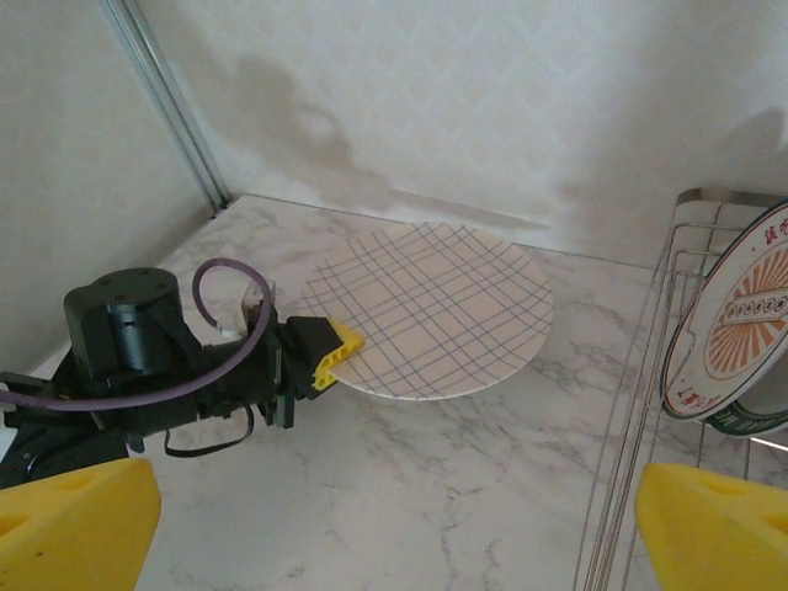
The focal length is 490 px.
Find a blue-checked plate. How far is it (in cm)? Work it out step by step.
Position in the image: (431, 307)
Edges: (343, 317), (552, 303)
Apparent size = sqrt((552 - 343)^2 + (317 - 303)^2) = 209 px
Physical size ≈ 21.4 cm
Depth = focal length * physical size / apparent size = 490 * 21.4 / 209 = 50.2 cm
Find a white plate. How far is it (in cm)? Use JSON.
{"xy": [739, 325], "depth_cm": 35.4}
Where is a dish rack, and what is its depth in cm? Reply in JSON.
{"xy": [640, 405], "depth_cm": 41.8}
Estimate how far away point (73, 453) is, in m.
0.304
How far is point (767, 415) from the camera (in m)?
0.293
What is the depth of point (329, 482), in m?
0.424
